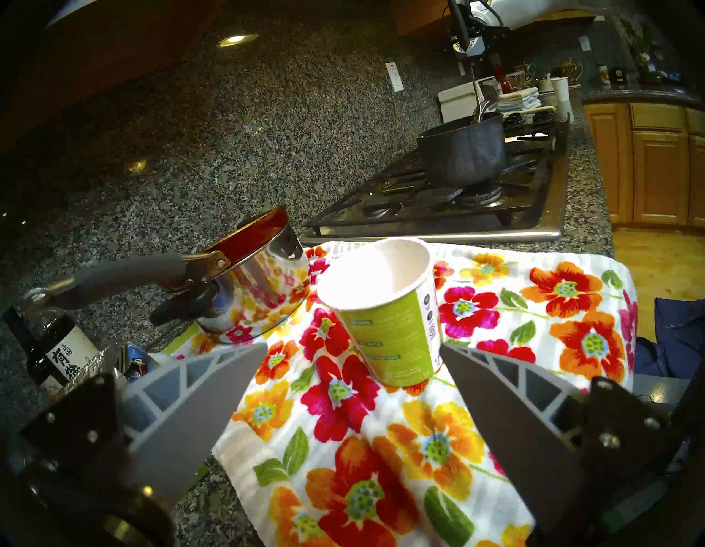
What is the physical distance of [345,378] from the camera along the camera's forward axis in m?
0.23

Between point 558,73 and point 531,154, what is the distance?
5.780ft

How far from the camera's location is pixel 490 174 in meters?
0.40

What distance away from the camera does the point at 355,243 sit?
18.05 inches

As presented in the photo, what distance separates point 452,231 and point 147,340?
1.872 feet

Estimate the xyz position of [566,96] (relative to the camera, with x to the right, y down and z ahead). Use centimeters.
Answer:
(99.3, -82.8, 100.0)

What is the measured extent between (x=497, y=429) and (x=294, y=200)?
679mm

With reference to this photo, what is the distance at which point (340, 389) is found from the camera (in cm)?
21.6

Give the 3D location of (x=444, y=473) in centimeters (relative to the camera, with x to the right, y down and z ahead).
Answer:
(5.4, 11.7, 14.2)

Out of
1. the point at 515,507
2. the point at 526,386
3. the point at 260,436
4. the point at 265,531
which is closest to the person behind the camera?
the point at 526,386

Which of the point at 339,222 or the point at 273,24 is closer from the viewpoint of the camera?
the point at 339,222

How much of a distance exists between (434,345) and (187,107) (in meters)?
0.62

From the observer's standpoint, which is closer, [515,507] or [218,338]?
[515,507]

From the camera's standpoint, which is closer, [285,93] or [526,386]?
[526,386]

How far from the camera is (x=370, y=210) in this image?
1.836 ft

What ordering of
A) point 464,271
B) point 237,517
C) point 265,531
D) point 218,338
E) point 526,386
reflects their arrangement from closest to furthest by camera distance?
point 526,386
point 265,531
point 237,517
point 464,271
point 218,338

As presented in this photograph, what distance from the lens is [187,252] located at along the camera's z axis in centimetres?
50.8

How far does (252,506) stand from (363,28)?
1.21 metres

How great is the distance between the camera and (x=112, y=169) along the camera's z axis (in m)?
0.40

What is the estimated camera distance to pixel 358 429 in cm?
18.9

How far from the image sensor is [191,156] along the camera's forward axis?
495mm

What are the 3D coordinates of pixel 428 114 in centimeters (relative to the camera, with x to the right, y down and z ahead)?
(34.2, -71.1, 112.3)

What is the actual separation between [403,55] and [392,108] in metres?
0.29
